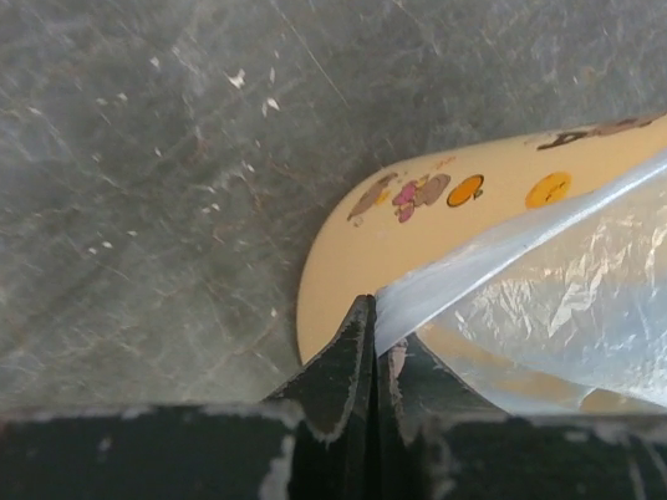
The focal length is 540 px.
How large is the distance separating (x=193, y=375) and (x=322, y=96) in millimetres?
188

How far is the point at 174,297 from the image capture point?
308 mm

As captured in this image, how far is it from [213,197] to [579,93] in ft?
1.194

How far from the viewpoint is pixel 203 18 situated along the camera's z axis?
306 mm

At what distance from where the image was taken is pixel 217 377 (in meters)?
0.324

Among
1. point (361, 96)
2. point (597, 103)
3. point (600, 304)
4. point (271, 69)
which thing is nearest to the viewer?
point (600, 304)

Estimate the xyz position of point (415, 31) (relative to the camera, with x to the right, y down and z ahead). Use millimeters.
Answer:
(59, -158, 382)

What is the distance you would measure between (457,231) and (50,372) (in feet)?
0.694

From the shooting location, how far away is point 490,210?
21.7cm

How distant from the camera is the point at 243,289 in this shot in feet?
1.078

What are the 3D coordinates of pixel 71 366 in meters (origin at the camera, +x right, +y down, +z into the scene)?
(-0.131, 0.059, 0.285)

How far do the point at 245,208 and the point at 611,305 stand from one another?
221 millimetres

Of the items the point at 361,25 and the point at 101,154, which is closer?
the point at 101,154

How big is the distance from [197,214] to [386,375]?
24.1 centimetres

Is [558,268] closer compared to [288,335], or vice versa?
[558,268]

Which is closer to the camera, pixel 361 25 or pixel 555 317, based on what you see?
pixel 555 317

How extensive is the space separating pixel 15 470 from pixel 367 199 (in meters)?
0.290

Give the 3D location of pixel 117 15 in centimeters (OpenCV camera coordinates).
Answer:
(-11.1, -12.1, 28.4)

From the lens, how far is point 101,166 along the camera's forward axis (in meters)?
0.286

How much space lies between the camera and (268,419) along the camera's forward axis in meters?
0.034

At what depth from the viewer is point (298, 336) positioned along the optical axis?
347 millimetres

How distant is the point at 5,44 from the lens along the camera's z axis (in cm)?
26.1

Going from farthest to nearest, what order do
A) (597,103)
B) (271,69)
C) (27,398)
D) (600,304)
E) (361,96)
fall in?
(597,103) > (361,96) > (271,69) > (27,398) > (600,304)
